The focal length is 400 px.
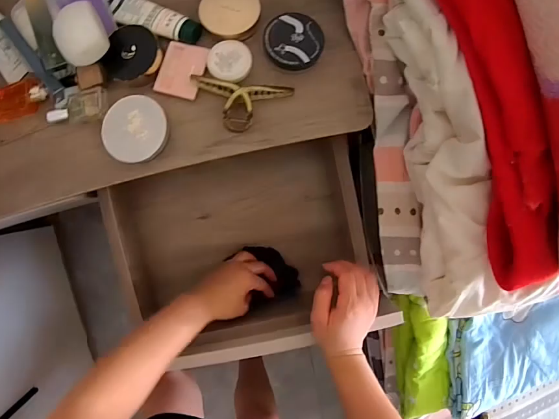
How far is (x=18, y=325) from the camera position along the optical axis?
820 millimetres

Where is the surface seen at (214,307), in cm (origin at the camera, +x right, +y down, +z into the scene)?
(-8.2, 12.4, 49.4)

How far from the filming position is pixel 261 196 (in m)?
0.607

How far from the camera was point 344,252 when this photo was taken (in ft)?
2.019

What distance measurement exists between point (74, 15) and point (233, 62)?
7.32 inches

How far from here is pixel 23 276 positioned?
2.882 ft

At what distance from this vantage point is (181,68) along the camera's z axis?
435 millimetres

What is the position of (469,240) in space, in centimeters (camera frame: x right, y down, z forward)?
(19.8, 2.9, 38.2)

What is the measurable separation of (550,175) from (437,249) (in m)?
0.148

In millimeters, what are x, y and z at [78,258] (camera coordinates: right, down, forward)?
(-664, 154, 1200)

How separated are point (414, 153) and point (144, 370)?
1.216ft

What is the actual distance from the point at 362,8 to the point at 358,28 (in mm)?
29

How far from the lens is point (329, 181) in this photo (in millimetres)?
607

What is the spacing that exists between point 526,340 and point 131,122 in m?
0.741

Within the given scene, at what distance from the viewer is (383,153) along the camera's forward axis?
0.480 metres

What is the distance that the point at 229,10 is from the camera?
0.418 metres

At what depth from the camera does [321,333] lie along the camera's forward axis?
0.449m
